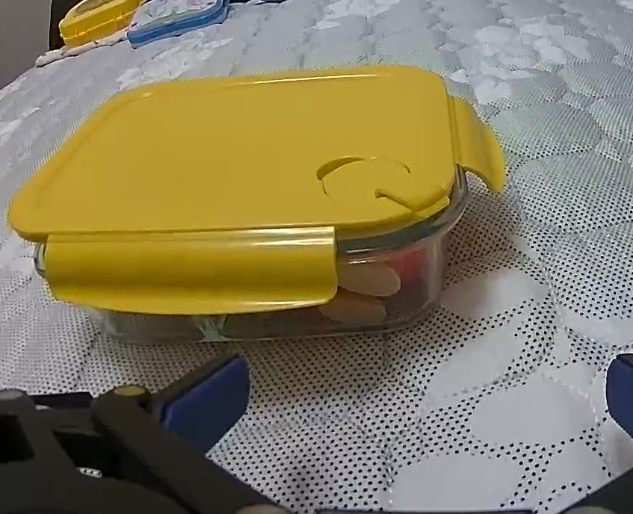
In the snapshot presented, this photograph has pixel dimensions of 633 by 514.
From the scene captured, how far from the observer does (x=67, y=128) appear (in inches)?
20.78

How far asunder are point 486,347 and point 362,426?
0.182 feet

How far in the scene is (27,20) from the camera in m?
1.404

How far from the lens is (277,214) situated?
0.620ft

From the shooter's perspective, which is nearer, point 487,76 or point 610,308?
point 610,308

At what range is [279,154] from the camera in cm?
22.8

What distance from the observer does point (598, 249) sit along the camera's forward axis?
22.7 centimetres

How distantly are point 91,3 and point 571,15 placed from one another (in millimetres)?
804

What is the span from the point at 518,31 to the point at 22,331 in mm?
491

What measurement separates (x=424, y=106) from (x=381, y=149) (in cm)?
4.0

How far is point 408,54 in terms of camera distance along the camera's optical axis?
0.480 meters

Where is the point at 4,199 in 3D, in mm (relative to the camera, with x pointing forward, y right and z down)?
(425, -273, -44)

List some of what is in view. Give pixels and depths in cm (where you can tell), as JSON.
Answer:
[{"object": "blue patterned case", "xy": [178, 12], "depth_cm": 73.7}, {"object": "glass wall", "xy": [381, 285]}, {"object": "yellow lid", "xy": [244, 164], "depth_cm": 22.6}, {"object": "small yellow box", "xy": [101, 12], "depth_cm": 82.3}]

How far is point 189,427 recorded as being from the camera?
10.8 centimetres

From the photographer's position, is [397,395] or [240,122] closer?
[397,395]

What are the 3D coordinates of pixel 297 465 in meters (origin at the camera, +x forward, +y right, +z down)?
(0.186, -0.009, 0.073)

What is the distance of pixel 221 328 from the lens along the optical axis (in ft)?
0.793

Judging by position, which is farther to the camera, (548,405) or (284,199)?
(284,199)
